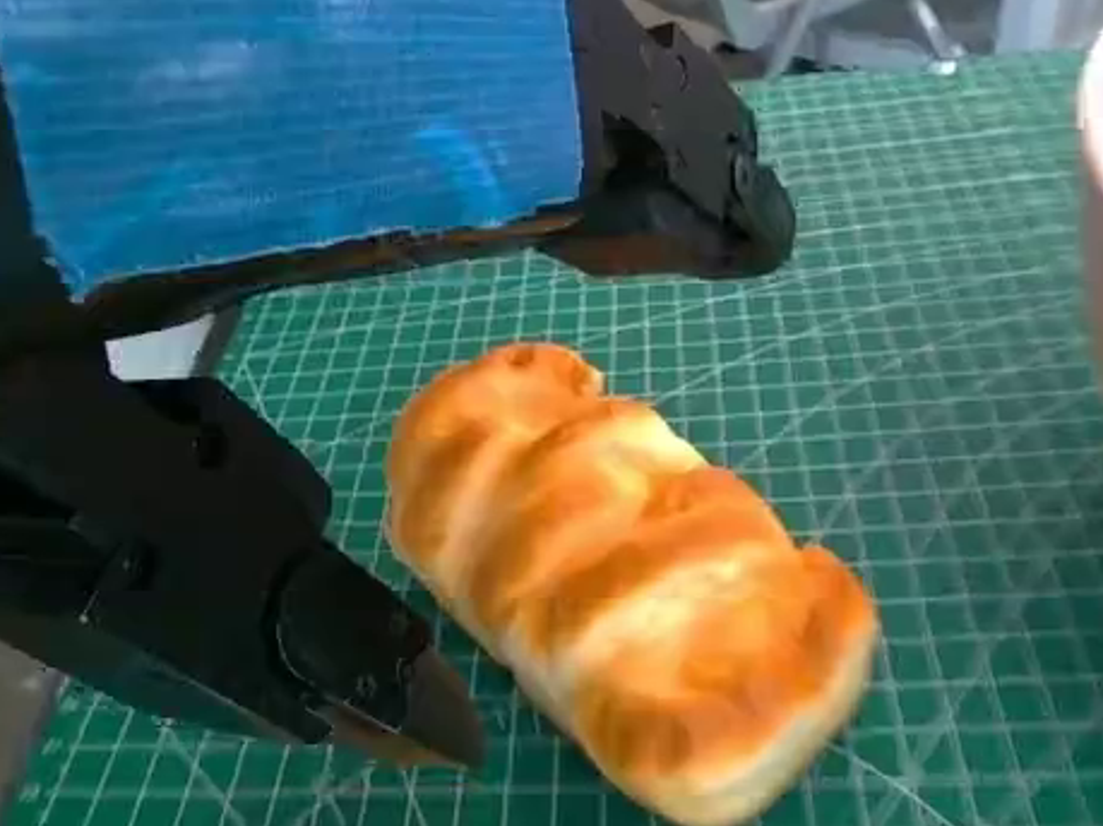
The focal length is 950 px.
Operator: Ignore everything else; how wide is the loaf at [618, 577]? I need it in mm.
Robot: About 54 millimeters.
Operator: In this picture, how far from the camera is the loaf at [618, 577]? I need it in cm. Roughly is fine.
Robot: About 16 centimeters.
